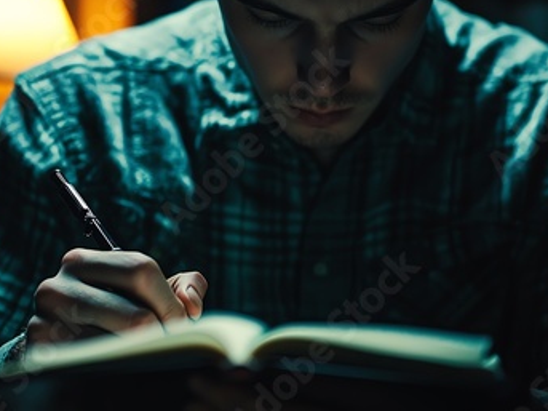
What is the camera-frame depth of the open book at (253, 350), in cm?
128.2
